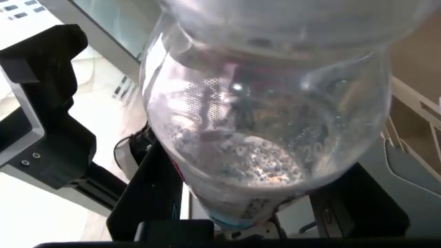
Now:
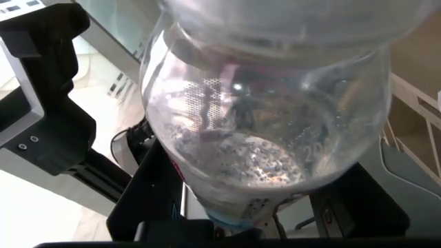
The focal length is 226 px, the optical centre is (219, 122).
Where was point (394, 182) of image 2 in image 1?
[399, 184]
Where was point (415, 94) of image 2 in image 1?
[417, 98]
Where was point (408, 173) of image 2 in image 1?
[413, 175]
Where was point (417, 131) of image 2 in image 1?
[422, 133]
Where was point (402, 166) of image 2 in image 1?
[407, 168]
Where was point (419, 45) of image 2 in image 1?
[422, 47]
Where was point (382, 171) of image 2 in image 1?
[386, 172]
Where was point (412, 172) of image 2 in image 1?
[417, 174]
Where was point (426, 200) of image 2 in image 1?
[431, 202]
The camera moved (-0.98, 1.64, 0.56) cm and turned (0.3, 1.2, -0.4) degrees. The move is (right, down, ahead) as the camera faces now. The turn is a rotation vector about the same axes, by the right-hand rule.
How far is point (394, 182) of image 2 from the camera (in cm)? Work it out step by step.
Same point in image 1: (399, 184)
Lens distortion: small
Corrected for the turn = (399, 184) rotated by (-0.3, -1.2, 0.4) degrees = (391, 185)
Disparity in x = 391 - 394 = -3 px, too small to triangulate
Depth ≈ 103.6 cm
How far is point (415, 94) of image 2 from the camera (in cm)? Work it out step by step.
Same point in image 1: (417, 98)
Lens distortion: small
Corrected for the turn = (417, 98) rotated by (-0.3, -1.2, 0.4) degrees = (409, 101)
Disparity in y = 101 - 94 = 7 px, too small to triangulate
Depth ≈ 54.2 cm
